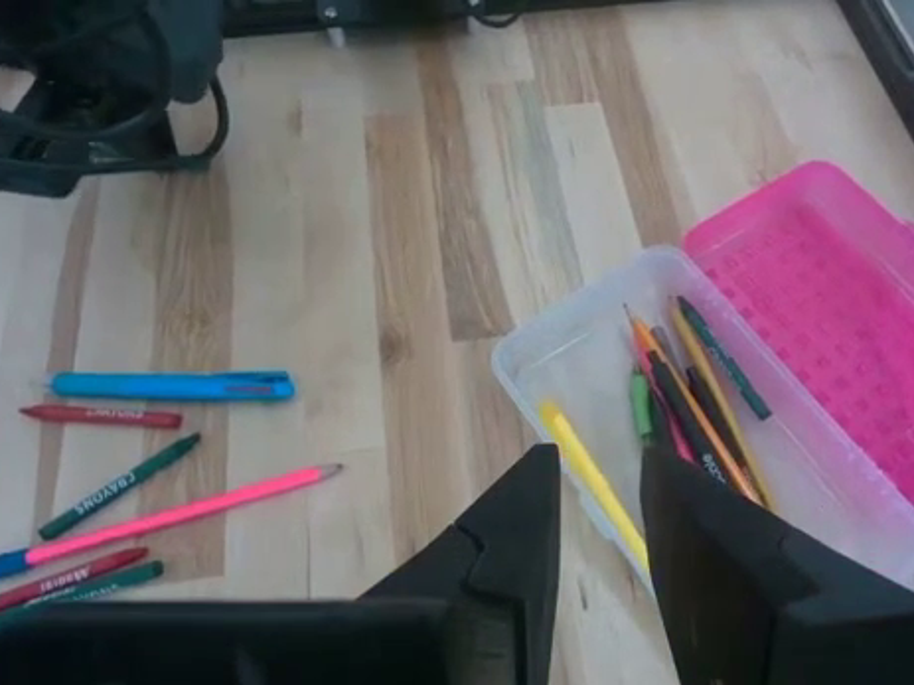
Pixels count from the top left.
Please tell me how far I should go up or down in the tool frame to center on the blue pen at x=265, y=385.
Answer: 8.5 centimeters down
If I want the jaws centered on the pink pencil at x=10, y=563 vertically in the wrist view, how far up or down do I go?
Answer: 15.3 centimeters down
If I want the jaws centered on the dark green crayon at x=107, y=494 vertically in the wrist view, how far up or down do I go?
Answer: 13.0 centimeters down
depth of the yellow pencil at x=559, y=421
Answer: Approximately 35.6 centimeters
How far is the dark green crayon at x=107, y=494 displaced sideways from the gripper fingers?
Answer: 24.1 centimeters left
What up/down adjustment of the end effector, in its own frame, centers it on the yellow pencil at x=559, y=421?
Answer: 10.1 centimeters down
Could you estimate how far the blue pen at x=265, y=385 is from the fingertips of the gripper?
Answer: Approximately 30.2 centimeters
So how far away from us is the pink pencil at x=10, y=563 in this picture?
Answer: Approximately 32.0 centimeters
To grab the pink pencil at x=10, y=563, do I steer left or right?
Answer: Left
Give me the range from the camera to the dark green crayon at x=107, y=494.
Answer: Approximately 33.8 centimeters
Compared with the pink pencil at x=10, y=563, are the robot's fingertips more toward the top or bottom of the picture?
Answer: Top
